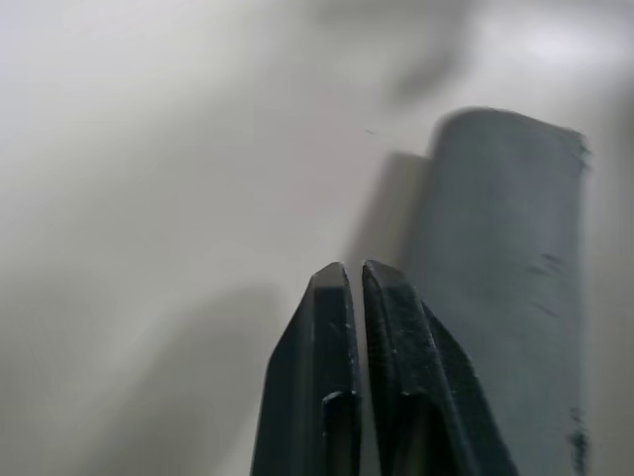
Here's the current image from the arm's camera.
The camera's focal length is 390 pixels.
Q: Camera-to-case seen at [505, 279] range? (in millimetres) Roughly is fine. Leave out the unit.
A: 114
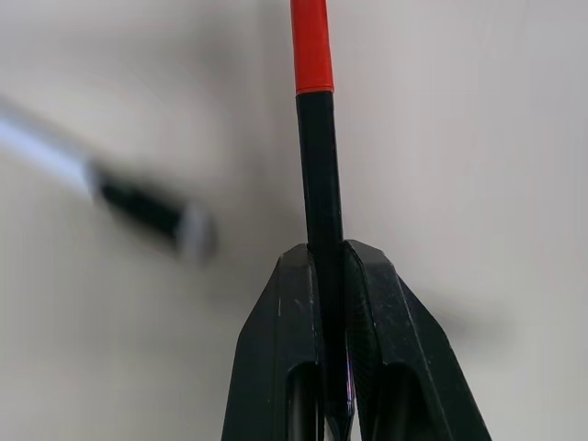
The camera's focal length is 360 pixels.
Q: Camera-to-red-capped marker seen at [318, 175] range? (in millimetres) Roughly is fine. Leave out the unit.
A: 90
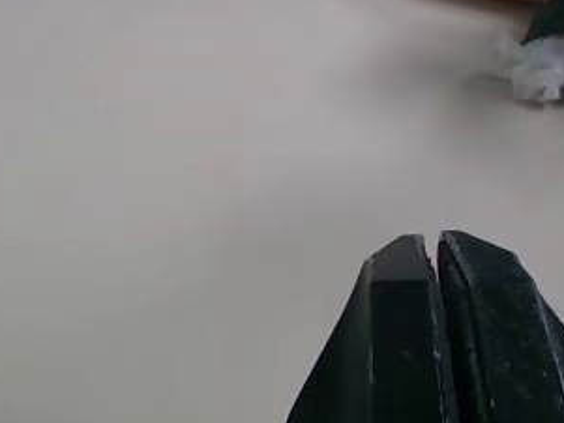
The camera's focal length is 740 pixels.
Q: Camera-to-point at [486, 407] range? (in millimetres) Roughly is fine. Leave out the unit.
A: 63
